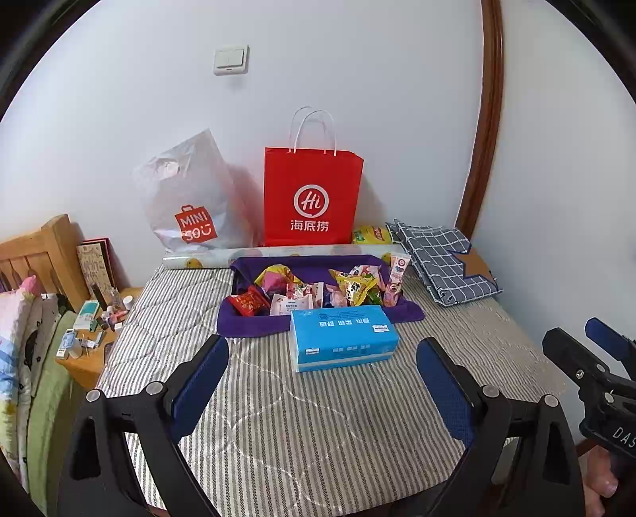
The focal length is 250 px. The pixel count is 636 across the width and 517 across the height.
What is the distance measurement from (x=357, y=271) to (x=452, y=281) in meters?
0.26

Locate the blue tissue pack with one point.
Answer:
(344,338)

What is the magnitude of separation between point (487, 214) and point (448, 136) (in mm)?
297

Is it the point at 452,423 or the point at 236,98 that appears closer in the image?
the point at 452,423

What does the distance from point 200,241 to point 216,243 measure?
1.65 inches

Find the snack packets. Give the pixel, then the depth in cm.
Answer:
(318, 292), 47.1 cm

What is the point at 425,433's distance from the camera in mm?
264

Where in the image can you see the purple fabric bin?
[254,324]

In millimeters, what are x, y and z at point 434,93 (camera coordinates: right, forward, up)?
(338, 539, 535)

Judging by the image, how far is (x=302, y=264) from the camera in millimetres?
582

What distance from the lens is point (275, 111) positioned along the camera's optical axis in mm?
525

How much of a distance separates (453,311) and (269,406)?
1.451ft

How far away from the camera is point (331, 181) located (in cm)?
55.2

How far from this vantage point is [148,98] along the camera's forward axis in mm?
408

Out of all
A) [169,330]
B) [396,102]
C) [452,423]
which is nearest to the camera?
[452,423]

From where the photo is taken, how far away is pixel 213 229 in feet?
1.73

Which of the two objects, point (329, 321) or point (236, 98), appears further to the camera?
point (236, 98)

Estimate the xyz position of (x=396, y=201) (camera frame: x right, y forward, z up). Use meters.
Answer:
(0.236, 0.733, 0.222)

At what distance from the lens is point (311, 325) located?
1.164 ft

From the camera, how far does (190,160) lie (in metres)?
0.41
